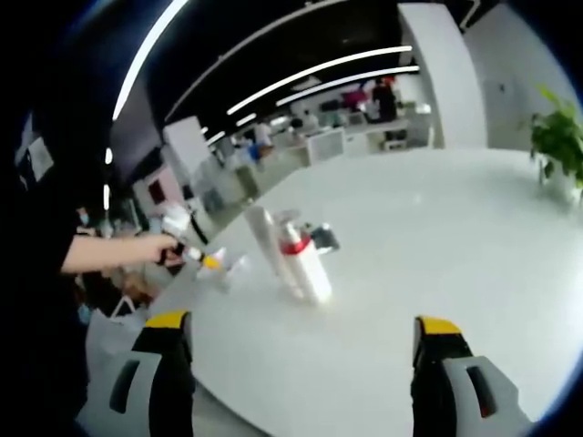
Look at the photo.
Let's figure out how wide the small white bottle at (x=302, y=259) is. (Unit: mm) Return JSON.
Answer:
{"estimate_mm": 47}
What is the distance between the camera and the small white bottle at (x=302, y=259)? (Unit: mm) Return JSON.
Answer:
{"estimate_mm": 259}
